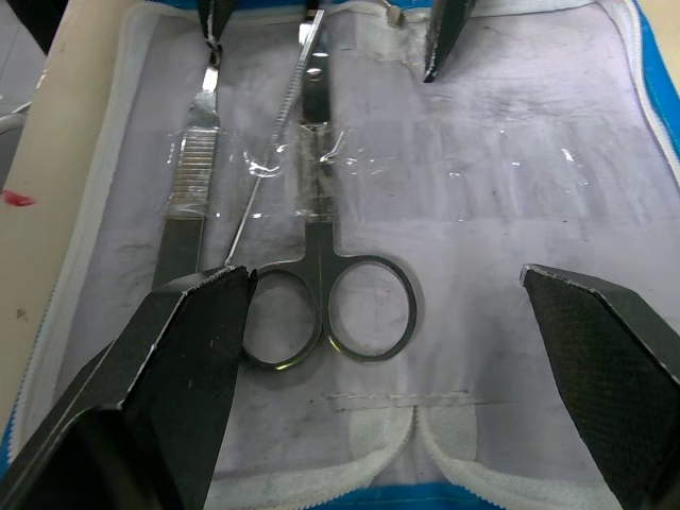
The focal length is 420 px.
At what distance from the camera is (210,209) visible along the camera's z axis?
0.12m

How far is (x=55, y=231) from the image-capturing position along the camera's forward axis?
118mm

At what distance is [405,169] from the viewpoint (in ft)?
0.40

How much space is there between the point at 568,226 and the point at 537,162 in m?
0.02

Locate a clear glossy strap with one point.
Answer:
(352, 160)

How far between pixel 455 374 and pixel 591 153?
7.9cm

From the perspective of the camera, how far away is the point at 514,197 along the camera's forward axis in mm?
117

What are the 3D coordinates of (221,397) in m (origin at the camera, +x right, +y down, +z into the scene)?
(-0.024, 0.029, 0.083)

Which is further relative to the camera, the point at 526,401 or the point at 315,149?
the point at 315,149

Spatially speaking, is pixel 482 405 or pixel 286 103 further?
pixel 286 103

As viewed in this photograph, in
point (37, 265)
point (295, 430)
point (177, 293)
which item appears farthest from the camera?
point (37, 265)

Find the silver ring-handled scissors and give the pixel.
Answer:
[319, 278]

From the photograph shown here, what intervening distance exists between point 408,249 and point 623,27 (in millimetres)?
117

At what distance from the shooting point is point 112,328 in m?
0.10

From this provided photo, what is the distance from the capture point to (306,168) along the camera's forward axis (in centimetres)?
12.2

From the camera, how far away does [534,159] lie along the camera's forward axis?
0.402 feet

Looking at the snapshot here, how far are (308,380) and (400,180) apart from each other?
6.1cm

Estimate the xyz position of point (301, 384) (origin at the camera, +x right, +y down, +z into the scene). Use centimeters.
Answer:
(-0.9, 3.1, 9.8)

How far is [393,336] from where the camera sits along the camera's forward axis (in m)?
0.10
